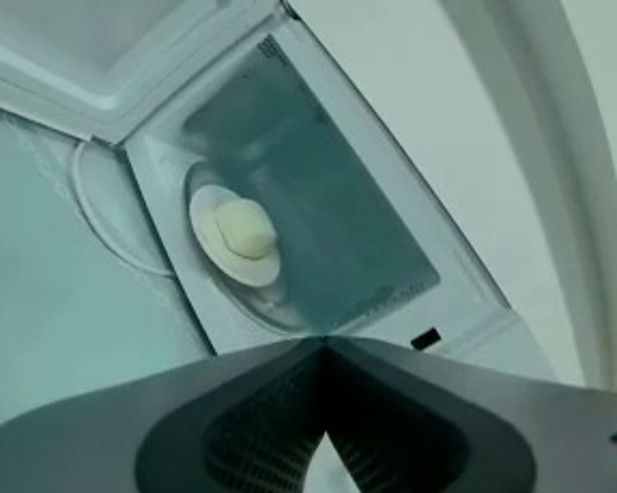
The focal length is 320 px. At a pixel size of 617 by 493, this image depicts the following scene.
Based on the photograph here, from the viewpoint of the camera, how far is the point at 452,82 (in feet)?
2.031

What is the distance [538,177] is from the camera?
744 mm

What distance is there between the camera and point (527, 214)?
79.6 centimetres

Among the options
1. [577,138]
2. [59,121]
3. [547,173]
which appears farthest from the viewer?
[547,173]

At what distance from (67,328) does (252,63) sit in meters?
0.294

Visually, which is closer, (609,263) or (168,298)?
(168,298)

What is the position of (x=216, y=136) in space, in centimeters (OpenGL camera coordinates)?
(-12.9, 14.8, -42.1)

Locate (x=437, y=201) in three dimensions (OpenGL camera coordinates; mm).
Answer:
(101, 33, -241)

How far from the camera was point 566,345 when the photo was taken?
3.653ft

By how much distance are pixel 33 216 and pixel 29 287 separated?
0.061 metres

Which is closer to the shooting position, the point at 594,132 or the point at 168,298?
the point at 168,298

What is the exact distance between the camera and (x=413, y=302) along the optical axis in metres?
0.252

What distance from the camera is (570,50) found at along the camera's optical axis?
468mm

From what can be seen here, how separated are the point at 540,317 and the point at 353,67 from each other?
1040 mm

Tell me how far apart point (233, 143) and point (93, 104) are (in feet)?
0.704

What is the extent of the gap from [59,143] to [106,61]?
0.098 metres

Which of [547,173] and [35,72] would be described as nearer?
[35,72]

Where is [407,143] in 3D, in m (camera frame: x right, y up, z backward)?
(0.224, 0.228, -0.682)

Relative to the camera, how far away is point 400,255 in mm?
300

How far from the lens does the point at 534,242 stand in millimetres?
841

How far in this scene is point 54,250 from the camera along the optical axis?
0.223 meters

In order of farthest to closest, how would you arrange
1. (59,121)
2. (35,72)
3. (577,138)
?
(577,138), (59,121), (35,72)

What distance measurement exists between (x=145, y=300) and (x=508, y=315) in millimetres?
298
